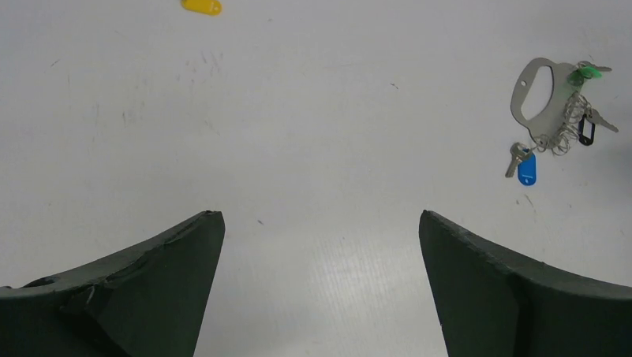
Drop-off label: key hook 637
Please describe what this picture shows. Two dark gripper fingers reach in from the bottom over a marked white surface, with keys and colored tags on a metal holder at the upper right and a small yellow item at the top.
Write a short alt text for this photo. A bunch of keys with colored tags lies on a scuffed white surface in front of two dark gripper fingers.
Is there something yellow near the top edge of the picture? Yes, a small yellow item.
Looking at this photo, what's the depth of the point @ x=200, y=4, in m? Round it. 0.43m
checking depth order, the point at x=579, y=100 or the point at x=362, y=325 nearer the camera? the point at x=362, y=325
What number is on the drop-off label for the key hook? 637
Tell me how far it is between the point at x=509, y=319 and the point @ x=200, y=4. (Unit: m) Round it. 0.47m
Tell me whether the point at x=455, y=190 is closer to the camera than the point at x=509, y=319. Reply YES or NO. NO
